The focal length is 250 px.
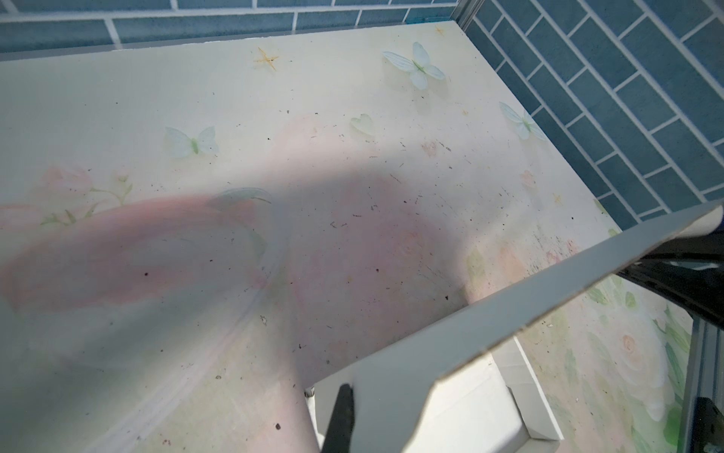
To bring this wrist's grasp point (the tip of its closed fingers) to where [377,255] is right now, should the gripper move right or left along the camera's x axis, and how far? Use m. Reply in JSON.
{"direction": "right", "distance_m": 0.028}

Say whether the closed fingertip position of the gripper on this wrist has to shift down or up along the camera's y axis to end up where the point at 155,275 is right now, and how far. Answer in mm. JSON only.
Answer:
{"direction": "up", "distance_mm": 31}

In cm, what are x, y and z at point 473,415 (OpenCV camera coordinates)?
(11.8, 15.2, 24.6)

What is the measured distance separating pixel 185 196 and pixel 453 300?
287 mm

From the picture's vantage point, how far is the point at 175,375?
18.0 cm

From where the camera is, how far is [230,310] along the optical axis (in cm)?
20.6

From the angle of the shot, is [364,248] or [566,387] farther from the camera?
[566,387]

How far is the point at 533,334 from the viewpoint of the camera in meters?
0.312

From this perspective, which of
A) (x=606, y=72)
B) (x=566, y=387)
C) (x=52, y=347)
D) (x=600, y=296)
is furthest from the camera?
(x=606, y=72)

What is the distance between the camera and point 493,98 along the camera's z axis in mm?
486

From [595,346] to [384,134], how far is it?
395 millimetres

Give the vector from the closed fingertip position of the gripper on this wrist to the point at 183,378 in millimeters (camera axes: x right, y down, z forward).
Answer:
(-119, 36, 87)

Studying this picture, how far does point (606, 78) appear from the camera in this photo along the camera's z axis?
0.469 m

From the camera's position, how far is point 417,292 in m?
0.274

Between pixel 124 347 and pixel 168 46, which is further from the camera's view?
pixel 168 46

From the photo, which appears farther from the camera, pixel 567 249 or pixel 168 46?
pixel 567 249

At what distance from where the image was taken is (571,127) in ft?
1.743

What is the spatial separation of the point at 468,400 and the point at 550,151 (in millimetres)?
485

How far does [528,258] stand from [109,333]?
0.459 meters

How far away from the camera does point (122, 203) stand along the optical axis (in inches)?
8.09

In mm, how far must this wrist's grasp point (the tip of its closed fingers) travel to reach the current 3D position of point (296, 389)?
129

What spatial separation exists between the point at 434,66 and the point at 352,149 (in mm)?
276

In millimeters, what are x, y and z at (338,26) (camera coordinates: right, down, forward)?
(-23, -341, 421)

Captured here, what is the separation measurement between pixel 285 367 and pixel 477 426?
193 mm

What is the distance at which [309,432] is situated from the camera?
0.196m

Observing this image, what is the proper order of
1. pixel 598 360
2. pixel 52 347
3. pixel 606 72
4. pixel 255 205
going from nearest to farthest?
pixel 52 347 → pixel 255 205 → pixel 598 360 → pixel 606 72

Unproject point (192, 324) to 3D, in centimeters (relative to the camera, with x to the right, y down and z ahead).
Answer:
(-12.1, 5.4, 19.4)
